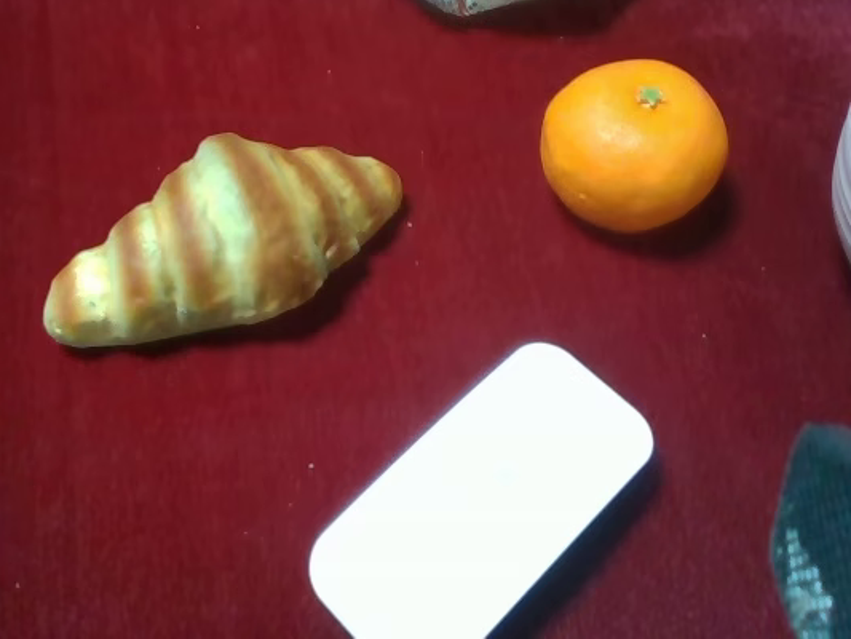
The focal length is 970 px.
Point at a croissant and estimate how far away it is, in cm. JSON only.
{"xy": [241, 232], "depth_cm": 37.1}
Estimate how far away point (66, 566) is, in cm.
34.8
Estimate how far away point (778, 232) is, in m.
0.428
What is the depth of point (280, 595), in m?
0.343
